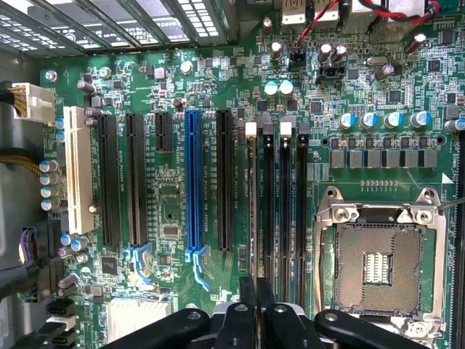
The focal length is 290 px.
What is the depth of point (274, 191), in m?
0.185
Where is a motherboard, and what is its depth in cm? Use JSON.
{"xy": [264, 156], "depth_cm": 18.2}
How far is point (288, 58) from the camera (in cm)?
17.9
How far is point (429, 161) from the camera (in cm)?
16.5
